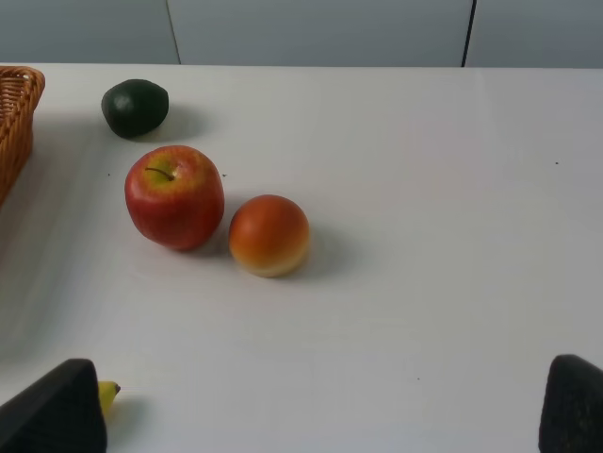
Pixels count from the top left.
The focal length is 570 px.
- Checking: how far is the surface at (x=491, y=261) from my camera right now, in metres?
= 0.466
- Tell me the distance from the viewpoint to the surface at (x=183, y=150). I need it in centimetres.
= 46.6
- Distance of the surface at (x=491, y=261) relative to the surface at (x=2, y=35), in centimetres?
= 71.6
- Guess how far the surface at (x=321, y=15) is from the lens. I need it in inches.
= 28.4
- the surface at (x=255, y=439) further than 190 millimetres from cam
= yes
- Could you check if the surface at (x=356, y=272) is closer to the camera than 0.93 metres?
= yes
